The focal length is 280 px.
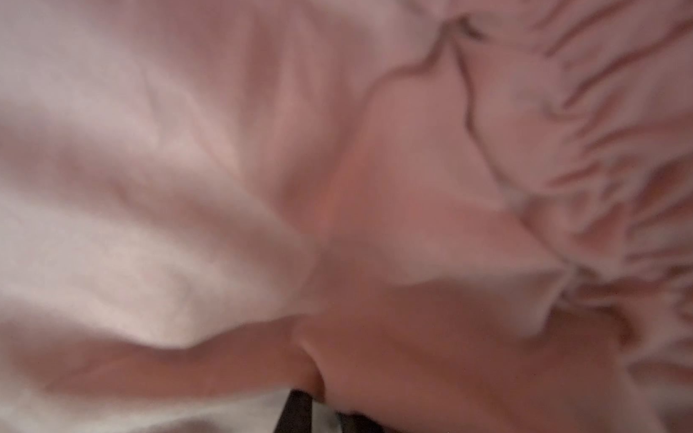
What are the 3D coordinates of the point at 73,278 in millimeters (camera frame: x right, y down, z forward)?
(-85, 18, 81)

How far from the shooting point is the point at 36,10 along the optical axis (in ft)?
0.228

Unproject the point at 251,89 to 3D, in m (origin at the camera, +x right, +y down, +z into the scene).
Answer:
(-0.027, -0.033, 0.077)

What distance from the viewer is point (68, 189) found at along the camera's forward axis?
7.5cm

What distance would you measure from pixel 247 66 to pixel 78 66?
1.85 inches

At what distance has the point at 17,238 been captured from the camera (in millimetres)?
77

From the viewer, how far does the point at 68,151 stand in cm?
7.5

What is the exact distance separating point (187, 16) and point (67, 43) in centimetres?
3.5

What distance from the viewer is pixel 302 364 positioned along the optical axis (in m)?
0.092

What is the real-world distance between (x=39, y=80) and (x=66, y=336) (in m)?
0.074

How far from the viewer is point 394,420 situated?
81 millimetres

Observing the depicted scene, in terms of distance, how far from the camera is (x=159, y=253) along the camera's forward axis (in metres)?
0.081

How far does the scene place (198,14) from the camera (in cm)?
7.3

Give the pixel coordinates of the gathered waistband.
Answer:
(624, 175)

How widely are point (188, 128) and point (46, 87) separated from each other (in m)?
0.041
